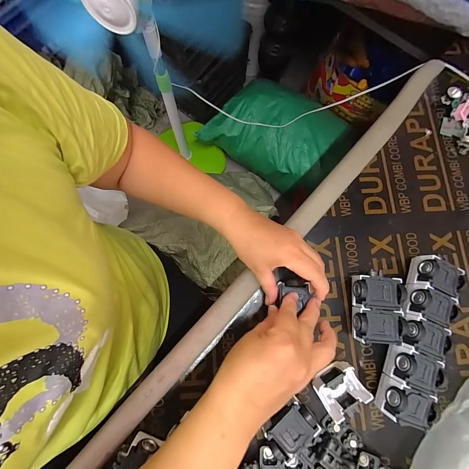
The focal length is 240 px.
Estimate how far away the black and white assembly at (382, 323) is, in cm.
33.9
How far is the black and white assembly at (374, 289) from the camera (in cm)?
34.8
